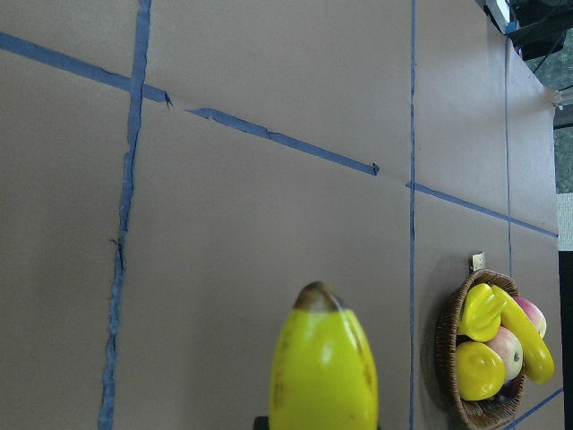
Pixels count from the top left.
[request] need distance the spot at pixel x=133, y=389 to the spot at pixel x=409, y=241
(Unit: cm)
[reply] 39.3 centimeters.
[request] How distant is the spot at pixel x=176, y=389 from the spot at pixel x=141, y=45 (cm)?
[reply] 25.0 centimeters.
[request] Is the spot at pixel x=44, y=236 set back farther from the camera than the spot at pixel x=176, y=389? Reply YES or NO.
[reply] NO.
